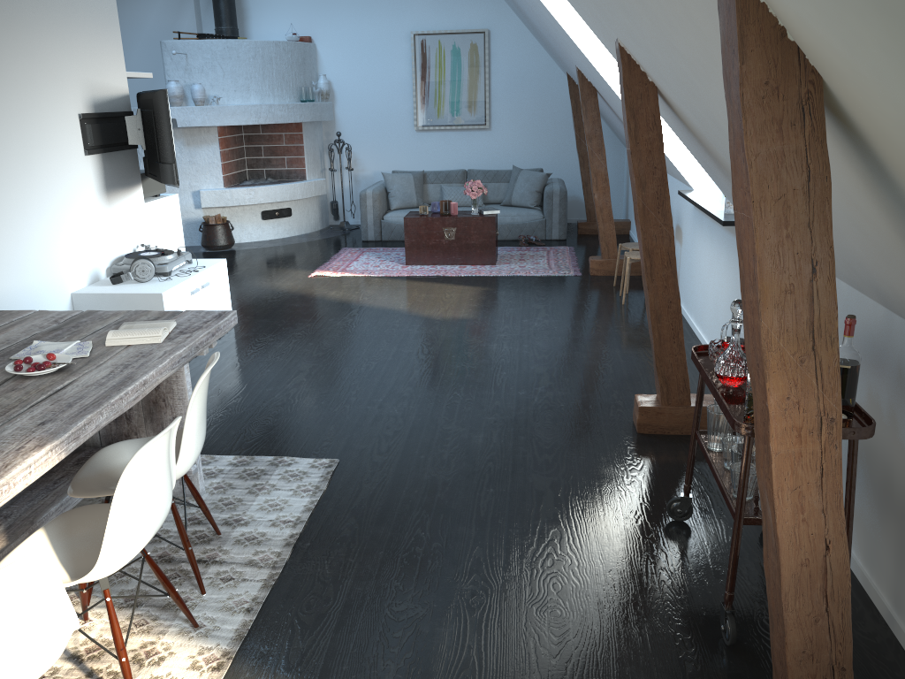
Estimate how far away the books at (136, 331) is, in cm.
304.2
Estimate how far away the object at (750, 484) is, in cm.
248.7
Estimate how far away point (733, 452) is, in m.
2.632
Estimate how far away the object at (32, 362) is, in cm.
266.5
